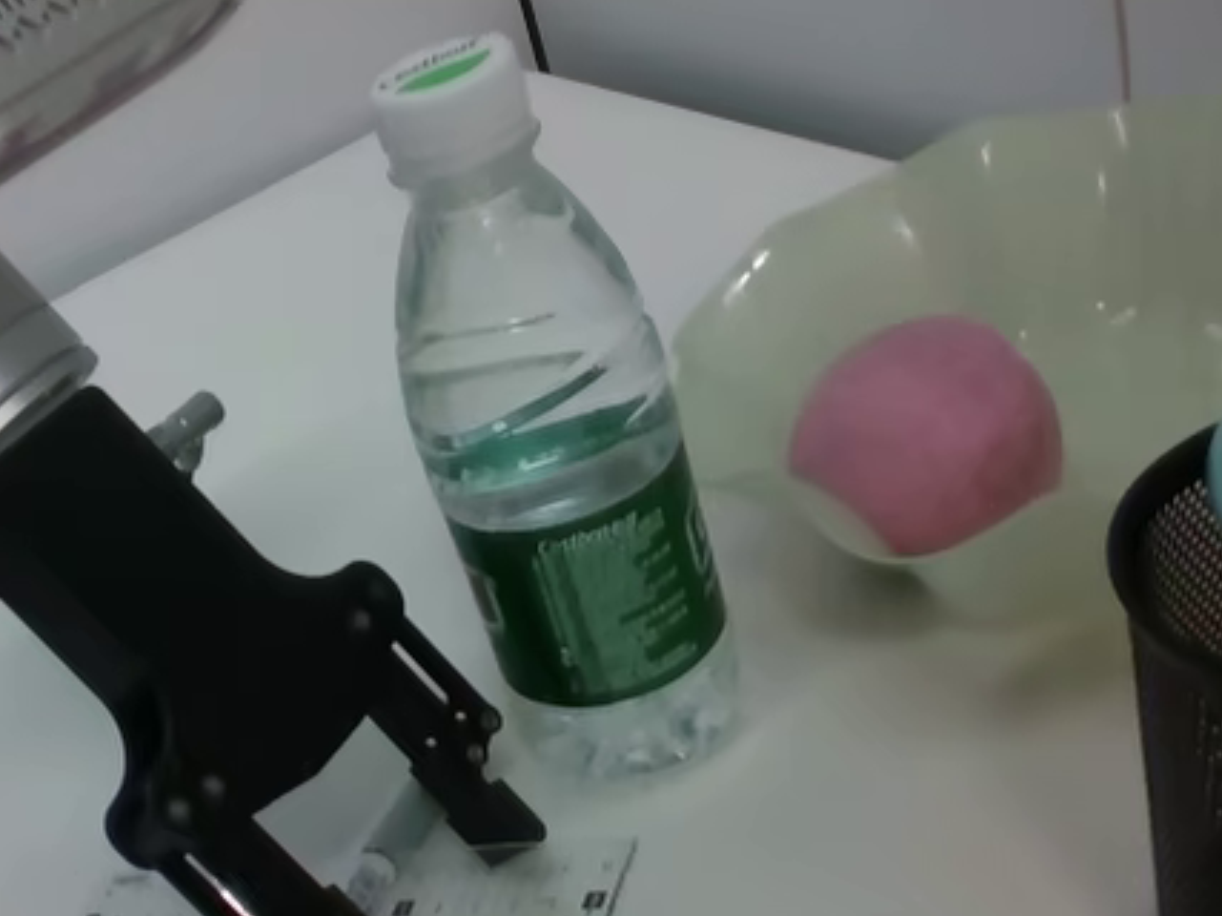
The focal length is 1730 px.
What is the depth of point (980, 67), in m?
0.616
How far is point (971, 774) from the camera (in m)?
0.401
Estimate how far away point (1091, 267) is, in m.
0.514
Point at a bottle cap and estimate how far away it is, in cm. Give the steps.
Location: (450, 101)
Opposite edges: (378, 133), (524, 84)
Size in the image = sqrt((524 - 378)^2 + (133 - 84)^2) = 154 px
Actual size ≈ 3.1 cm
Distance from the camera = focal length * actual size / size in the image = 1730 * 3.1 / 154 = 34.8 cm
